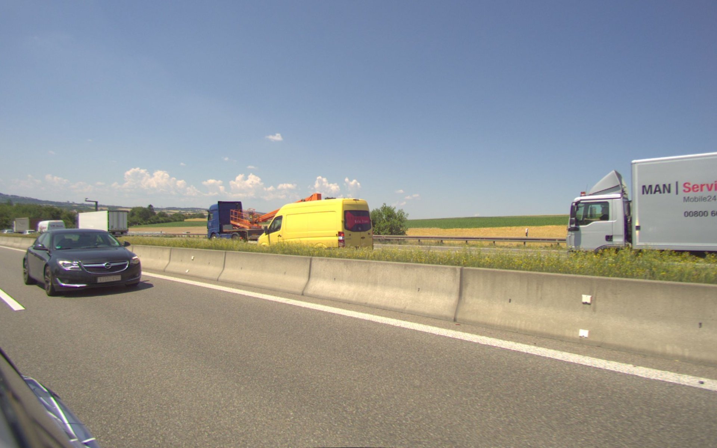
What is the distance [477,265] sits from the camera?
22.0 ft

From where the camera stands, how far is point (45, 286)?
9.99 m

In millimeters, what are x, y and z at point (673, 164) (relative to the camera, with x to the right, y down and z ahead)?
(8709, -1540, 10106)

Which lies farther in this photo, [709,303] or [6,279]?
[6,279]

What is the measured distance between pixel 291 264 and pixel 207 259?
3.78 meters

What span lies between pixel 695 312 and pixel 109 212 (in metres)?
61.3

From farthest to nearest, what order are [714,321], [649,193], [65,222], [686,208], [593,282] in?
1. [65,222]
2. [649,193]
3. [686,208]
4. [593,282]
5. [714,321]

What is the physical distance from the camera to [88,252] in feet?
37.0

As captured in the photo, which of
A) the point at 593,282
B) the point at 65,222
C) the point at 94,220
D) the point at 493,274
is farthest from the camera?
the point at 94,220

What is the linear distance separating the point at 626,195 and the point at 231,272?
11.7 m

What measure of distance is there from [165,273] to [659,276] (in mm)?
12718

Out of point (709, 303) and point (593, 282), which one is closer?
point (709, 303)

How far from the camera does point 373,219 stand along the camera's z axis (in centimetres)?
1293

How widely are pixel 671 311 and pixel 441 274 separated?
9.13 feet

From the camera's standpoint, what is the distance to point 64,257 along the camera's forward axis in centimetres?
1059

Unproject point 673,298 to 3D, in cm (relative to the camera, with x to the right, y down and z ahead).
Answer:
(357, 82, 414)

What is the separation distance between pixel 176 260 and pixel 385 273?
8555 millimetres

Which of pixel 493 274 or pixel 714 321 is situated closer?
pixel 714 321

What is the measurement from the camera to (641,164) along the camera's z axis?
10906 mm

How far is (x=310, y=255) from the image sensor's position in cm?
944

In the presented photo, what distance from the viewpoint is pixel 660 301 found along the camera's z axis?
13.7 feet

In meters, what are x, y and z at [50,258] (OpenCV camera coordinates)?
(-8.44, 0.97, 10.41)

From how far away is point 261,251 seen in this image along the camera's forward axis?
32.2ft
